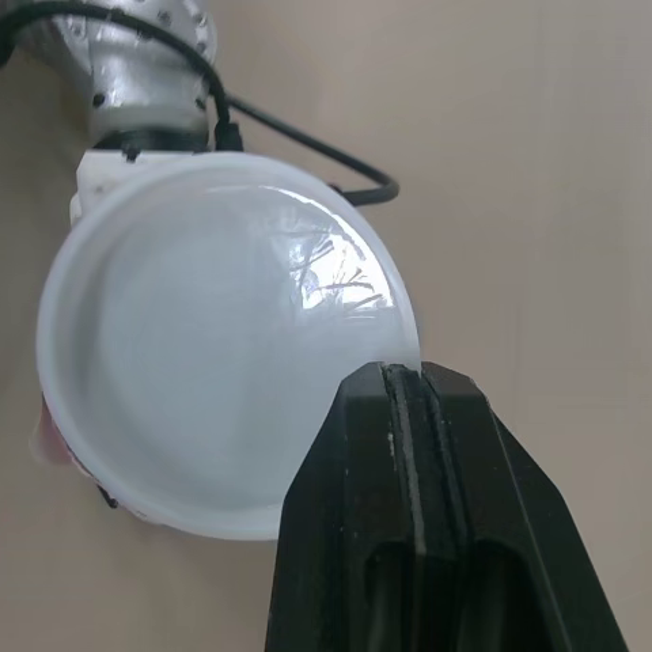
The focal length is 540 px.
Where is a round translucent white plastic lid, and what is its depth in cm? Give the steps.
Location: (213, 299)
Edges: (95, 477), (333, 191)
Apparent size = √((333 − 95)² + (477 − 191)²) = 372 px
Actual size ≈ 6.8 cm
Distance = focal length × actual size / apparent size = 540 × 6.8 / 372 = 9.9 cm
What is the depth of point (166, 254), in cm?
10.3
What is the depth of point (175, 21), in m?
0.215
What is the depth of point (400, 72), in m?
0.336
